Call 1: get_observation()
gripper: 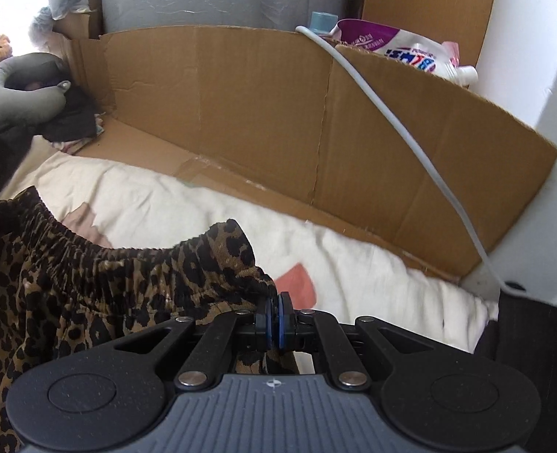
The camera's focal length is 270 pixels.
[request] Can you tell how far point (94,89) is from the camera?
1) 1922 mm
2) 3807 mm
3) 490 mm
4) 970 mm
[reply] 3)
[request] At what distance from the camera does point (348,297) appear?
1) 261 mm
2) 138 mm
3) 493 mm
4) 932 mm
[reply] 1)
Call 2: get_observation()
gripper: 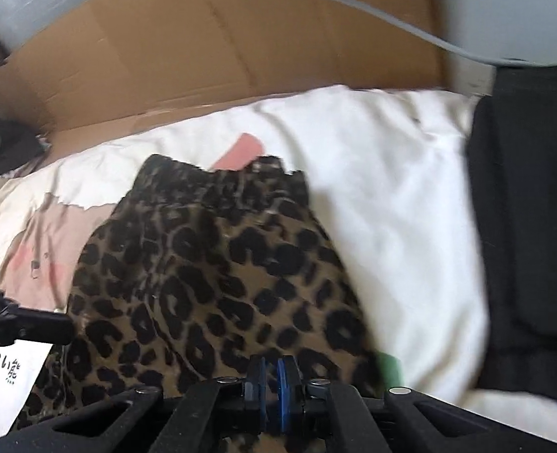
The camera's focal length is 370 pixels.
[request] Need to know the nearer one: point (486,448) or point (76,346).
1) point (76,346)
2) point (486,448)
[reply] 2)
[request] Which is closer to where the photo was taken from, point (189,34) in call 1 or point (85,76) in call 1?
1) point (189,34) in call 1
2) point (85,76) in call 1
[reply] 1)
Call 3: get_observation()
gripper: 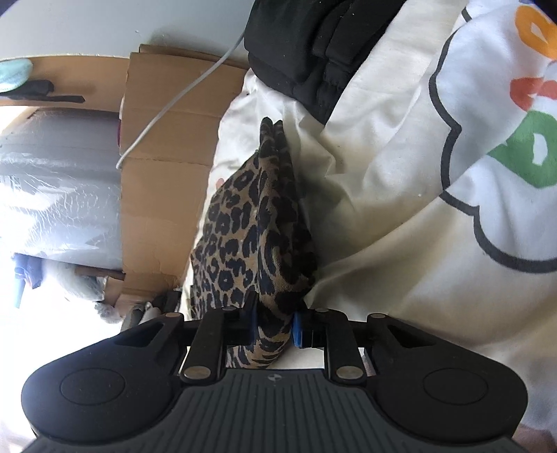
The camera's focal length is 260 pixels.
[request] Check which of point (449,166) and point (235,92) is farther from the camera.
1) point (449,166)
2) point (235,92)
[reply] 2)
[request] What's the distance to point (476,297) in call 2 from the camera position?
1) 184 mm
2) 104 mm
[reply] 1)
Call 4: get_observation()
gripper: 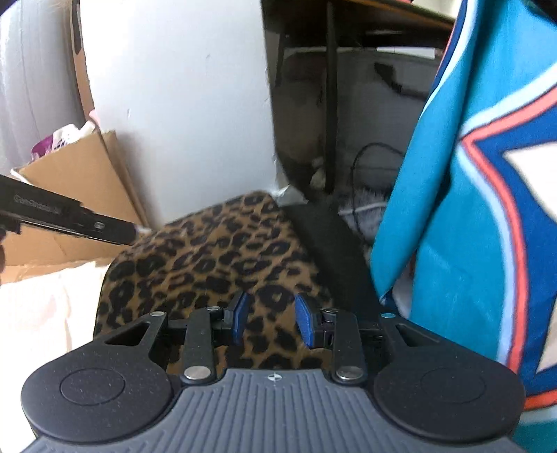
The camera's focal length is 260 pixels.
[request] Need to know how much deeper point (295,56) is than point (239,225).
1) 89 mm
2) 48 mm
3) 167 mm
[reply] 3)
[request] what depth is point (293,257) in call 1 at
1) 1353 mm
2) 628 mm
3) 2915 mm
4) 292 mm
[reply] 4)
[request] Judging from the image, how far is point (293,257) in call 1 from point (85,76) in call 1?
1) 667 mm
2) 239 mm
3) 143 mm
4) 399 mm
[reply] 1)
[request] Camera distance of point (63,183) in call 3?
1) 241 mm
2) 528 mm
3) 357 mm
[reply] 2)
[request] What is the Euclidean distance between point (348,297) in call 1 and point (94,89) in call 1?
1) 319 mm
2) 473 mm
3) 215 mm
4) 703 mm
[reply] 4)
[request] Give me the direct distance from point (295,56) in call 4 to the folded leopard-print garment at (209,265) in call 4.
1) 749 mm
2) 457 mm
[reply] 2)
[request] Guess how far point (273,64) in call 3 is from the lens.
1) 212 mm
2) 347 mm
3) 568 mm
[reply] 1)
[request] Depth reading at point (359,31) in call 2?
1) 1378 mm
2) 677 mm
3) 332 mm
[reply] 3)
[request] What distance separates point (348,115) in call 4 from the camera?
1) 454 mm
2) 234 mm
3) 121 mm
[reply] 1)
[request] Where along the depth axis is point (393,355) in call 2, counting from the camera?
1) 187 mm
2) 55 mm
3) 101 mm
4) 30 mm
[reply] 1)
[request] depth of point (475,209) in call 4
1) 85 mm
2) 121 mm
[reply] 2)
